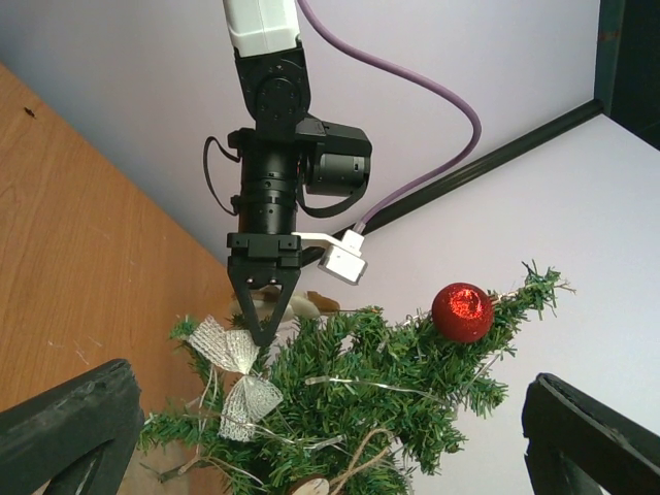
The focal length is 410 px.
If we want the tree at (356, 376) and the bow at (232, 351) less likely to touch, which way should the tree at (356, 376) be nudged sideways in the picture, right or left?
Right

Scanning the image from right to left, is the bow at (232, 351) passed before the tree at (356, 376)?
No

